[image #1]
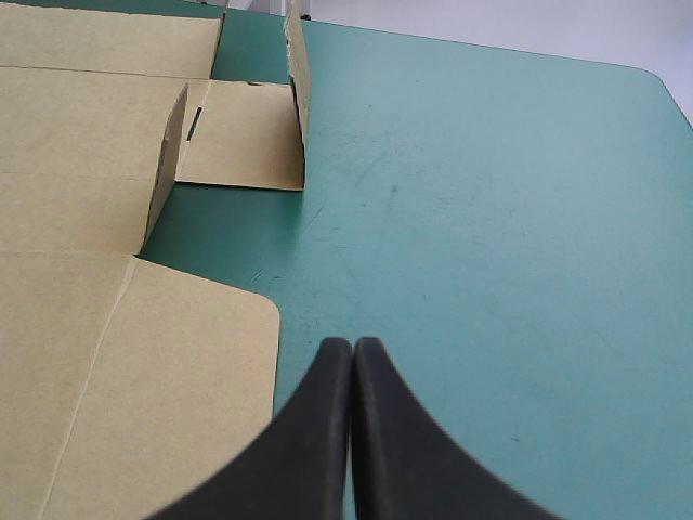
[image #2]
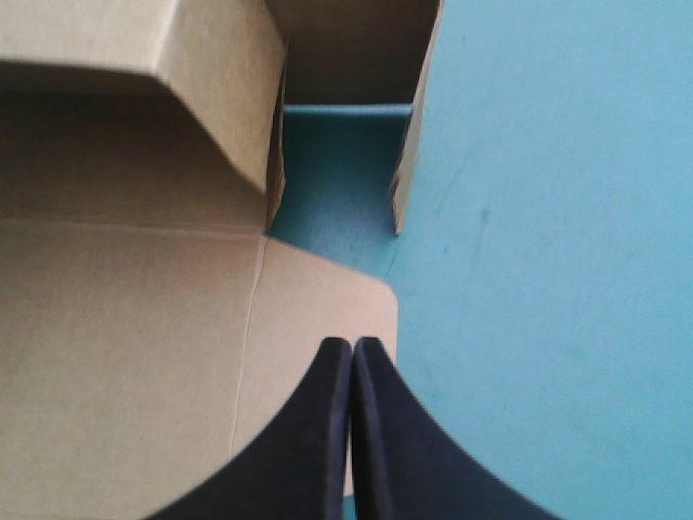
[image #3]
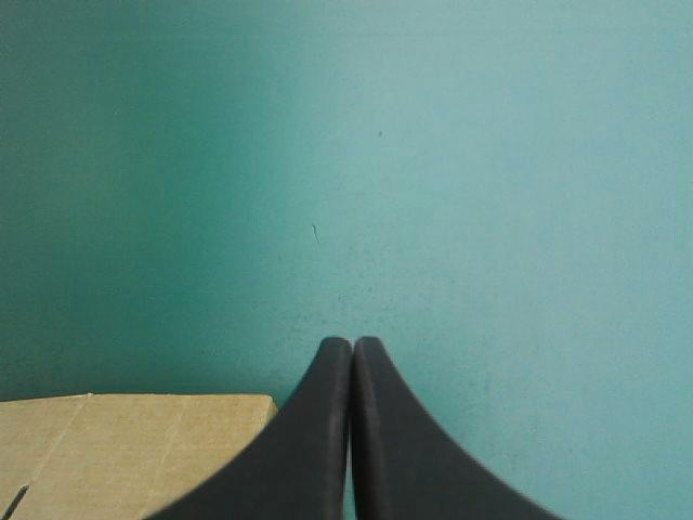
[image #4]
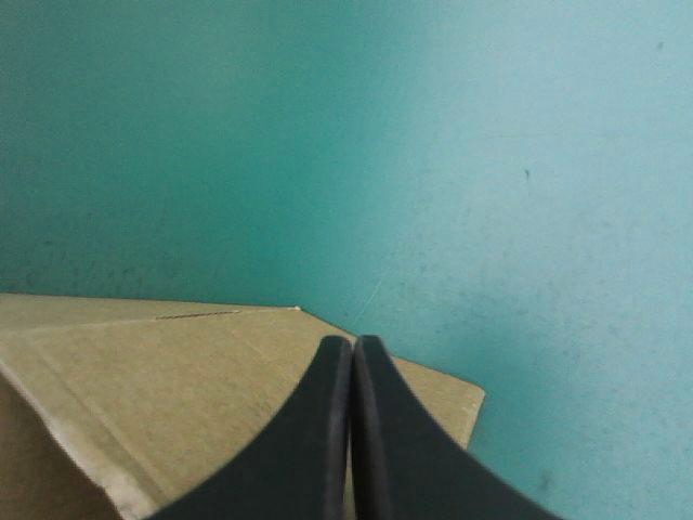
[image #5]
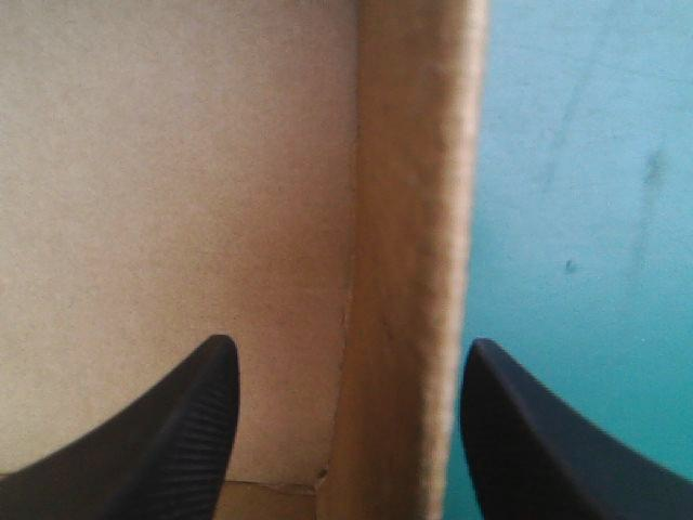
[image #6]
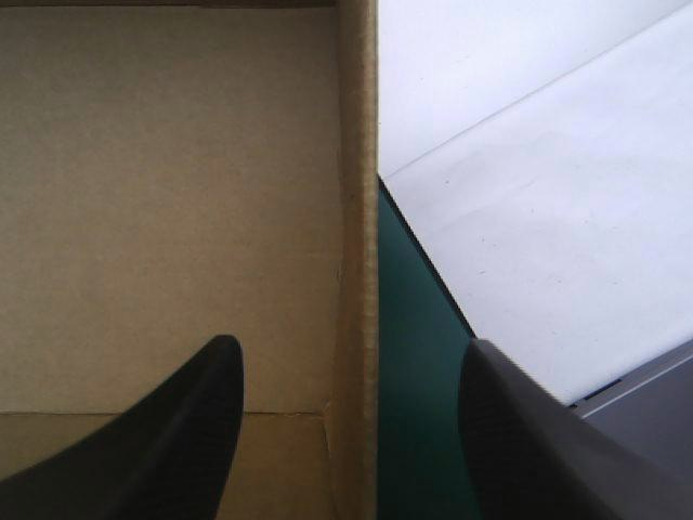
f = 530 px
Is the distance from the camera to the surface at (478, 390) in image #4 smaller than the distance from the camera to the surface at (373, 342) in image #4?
No
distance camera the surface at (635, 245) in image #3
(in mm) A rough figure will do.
Roughly 362 mm
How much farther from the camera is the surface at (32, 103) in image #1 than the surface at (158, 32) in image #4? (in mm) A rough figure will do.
174 mm
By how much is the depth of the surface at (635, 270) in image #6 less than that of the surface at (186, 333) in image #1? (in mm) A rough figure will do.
48 mm
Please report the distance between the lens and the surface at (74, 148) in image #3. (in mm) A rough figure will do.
Roughly 431 mm
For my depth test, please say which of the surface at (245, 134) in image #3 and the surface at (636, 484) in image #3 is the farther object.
The surface at (245, 134) in image #3
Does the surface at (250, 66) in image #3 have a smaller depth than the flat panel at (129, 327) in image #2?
No
